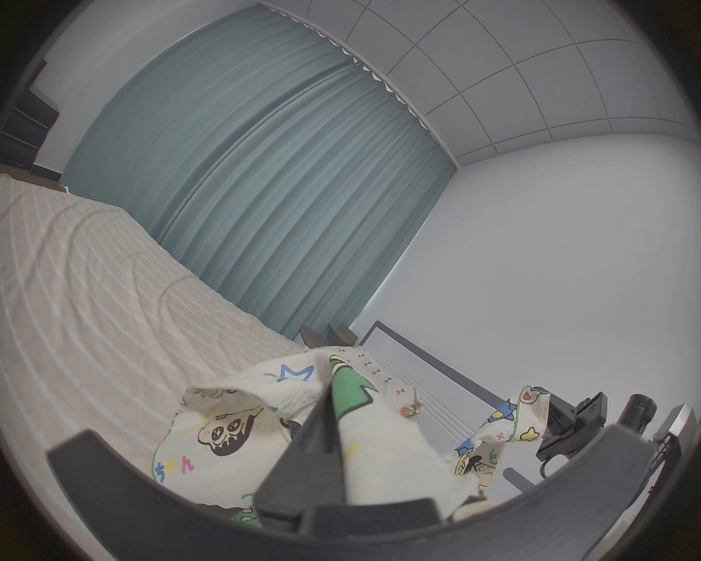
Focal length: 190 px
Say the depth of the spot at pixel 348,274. 1.65 m.
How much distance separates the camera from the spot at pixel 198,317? 0.66 m.
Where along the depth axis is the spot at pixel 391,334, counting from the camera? 1.21 m.
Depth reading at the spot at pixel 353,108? 1.39 m.
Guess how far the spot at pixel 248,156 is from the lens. 1.17 m.
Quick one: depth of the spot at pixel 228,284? 1.28 m.
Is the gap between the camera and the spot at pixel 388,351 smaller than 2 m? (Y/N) Y.
